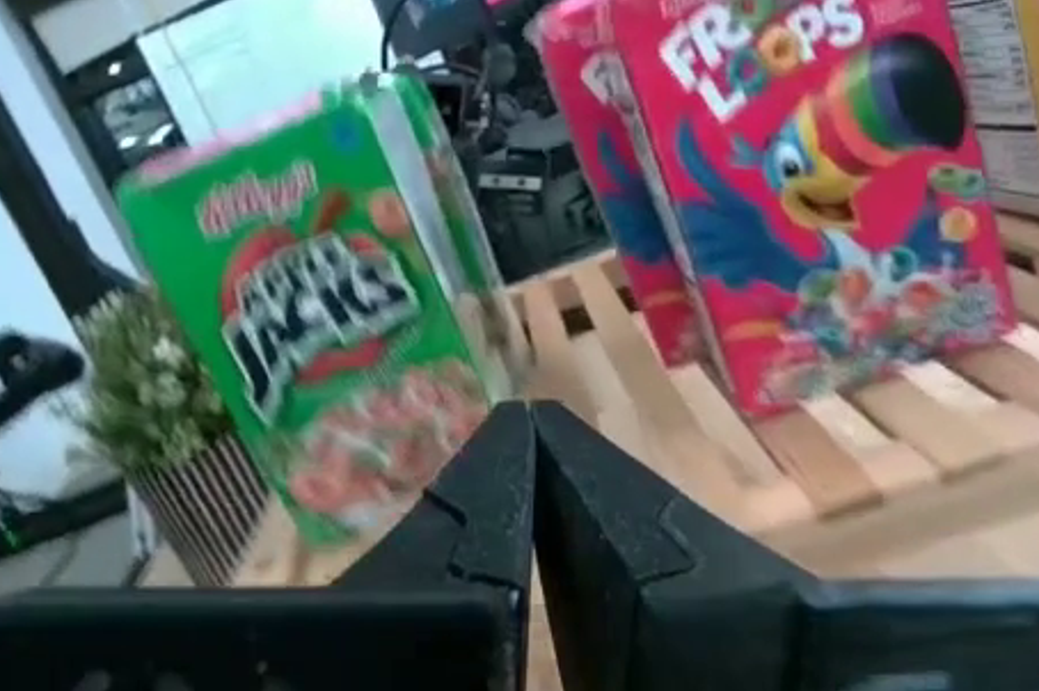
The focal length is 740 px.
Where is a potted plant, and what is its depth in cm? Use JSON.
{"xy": [147, 412], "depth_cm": 51.2}
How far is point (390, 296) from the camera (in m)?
0.202
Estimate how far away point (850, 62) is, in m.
0.176
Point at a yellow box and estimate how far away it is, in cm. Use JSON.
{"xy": [1024, 126], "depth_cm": 23.0}
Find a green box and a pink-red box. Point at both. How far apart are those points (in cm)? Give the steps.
Green box: at (330, 291), depth ≈ 20.3 cm
Pink-red box: at (783, 35), depth ≈ 17.6 cm
Offset in the image plane ≈ 12.9 cm
Depth offset = 20.3 − 17.6 = 2.7 cm
Total distance = √(offset in the image plane² + depth offset²) = √(12.9² + 2.7²) = 13.2 cm
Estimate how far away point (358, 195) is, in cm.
19.4
